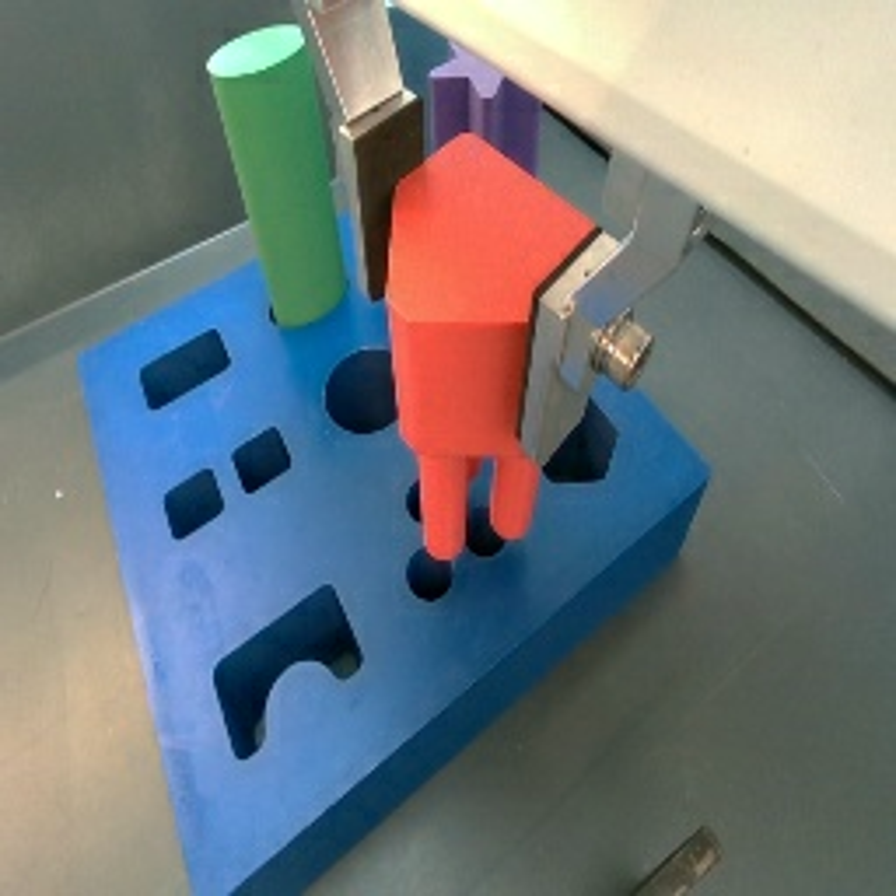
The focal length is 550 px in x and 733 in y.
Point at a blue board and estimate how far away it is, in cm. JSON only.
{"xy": [299, 680], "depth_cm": 20.0}
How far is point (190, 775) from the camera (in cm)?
18.6
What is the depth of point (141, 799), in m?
0.230
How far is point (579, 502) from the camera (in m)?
0.230
